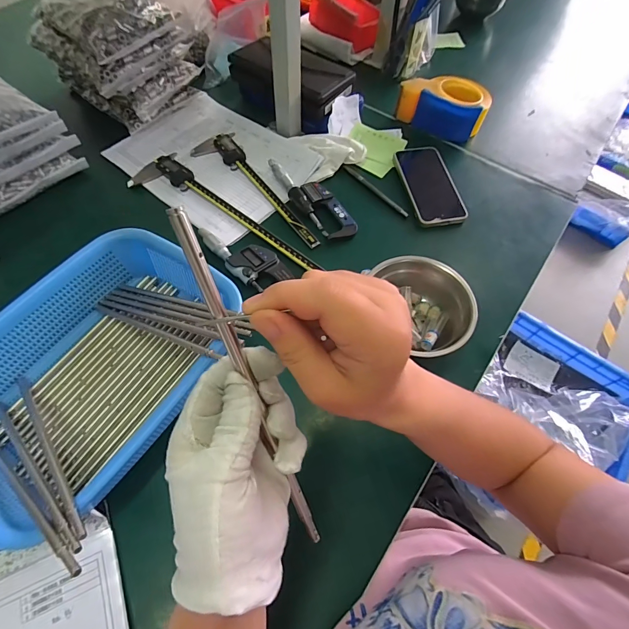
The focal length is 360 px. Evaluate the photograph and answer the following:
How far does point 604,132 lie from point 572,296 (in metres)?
0.88

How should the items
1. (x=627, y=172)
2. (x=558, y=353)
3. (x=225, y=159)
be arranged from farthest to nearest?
(x=627, y=172), (x=558, y=353), (x=225, y=159)

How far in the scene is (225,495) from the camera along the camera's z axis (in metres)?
0.16

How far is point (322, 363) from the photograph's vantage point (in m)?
0.17

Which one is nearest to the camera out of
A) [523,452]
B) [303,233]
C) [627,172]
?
[523,452]

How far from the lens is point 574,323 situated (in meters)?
1.31

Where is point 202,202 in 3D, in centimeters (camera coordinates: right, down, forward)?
(-16.4, -16.4, 52.1)

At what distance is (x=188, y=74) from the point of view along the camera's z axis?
59.3cm

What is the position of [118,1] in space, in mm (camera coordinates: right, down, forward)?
(-276, -440, 500)

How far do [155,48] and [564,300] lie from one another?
4.796 feet

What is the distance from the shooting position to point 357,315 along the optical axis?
153 millimetres

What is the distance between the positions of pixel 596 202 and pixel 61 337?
1659mm

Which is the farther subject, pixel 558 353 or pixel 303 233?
pixel 558 353

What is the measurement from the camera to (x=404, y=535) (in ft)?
1.30

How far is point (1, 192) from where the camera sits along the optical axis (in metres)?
0.49

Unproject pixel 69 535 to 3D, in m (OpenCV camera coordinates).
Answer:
(-0.177, 0.160, 0.258)

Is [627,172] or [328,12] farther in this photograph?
[627,172]

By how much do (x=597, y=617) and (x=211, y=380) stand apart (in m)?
0.23

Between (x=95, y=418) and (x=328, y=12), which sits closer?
(x=95, y=418)

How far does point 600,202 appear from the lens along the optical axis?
129.6 centimetres

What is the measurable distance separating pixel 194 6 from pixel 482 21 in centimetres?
60.2

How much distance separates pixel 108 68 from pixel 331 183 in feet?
1.16

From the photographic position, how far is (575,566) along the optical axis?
219 mm
